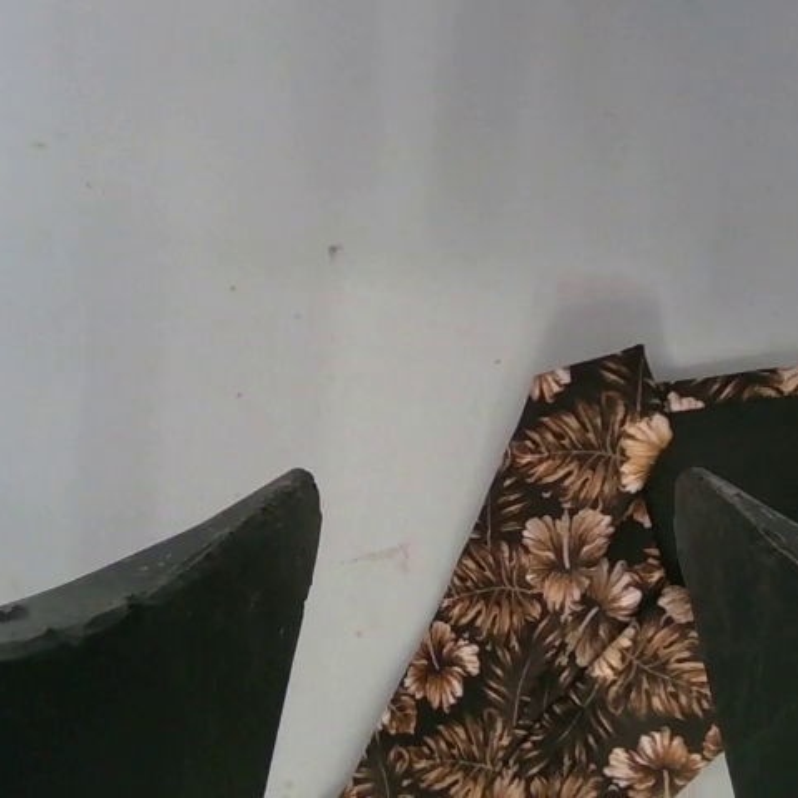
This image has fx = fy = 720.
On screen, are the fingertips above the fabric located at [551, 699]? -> Yes.
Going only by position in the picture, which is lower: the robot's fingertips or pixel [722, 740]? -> Pixel [722, 740].
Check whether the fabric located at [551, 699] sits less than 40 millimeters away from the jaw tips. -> No.
